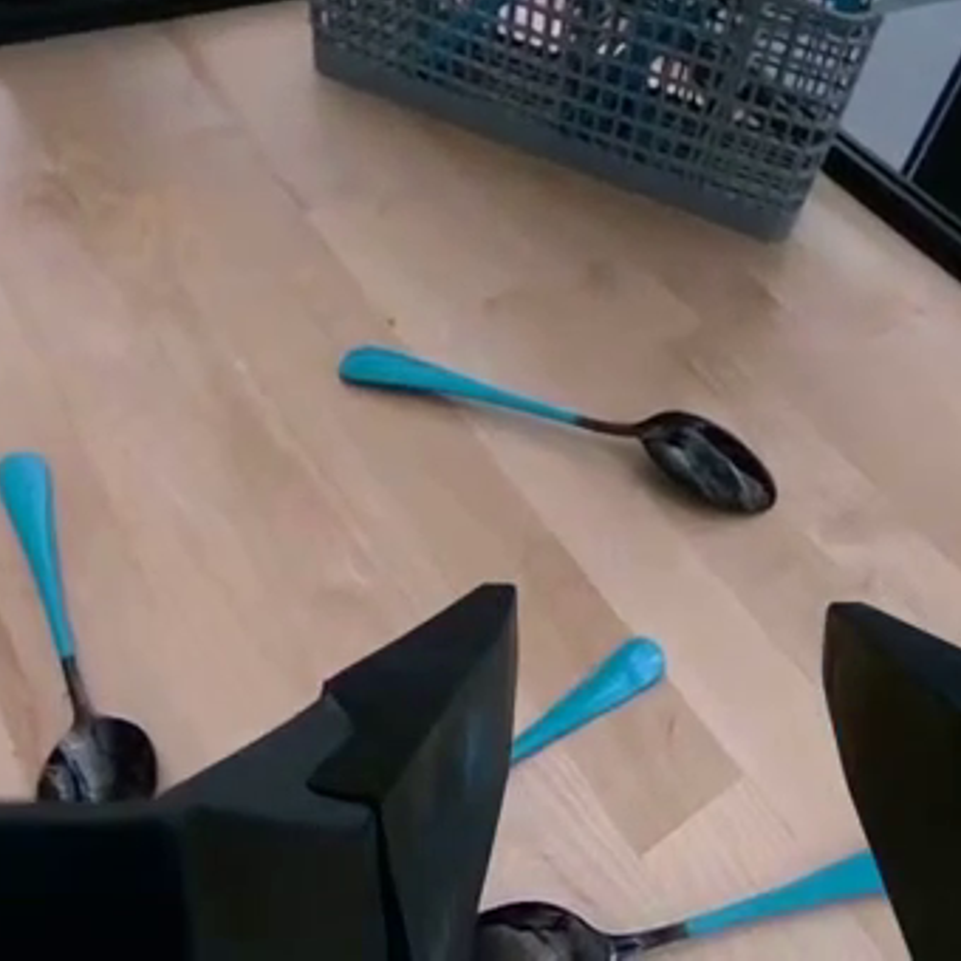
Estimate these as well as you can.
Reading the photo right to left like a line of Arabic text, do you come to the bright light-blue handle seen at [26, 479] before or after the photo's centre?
After.
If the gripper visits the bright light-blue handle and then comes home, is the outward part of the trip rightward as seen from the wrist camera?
No.
